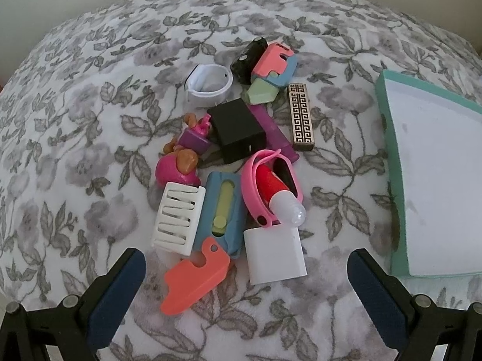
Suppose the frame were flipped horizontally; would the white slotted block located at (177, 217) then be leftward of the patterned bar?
no

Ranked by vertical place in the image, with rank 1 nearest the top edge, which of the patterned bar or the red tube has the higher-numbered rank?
the red tube

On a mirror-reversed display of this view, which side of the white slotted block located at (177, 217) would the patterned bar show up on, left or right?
left

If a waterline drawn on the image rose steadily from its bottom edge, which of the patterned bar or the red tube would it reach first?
the red tube

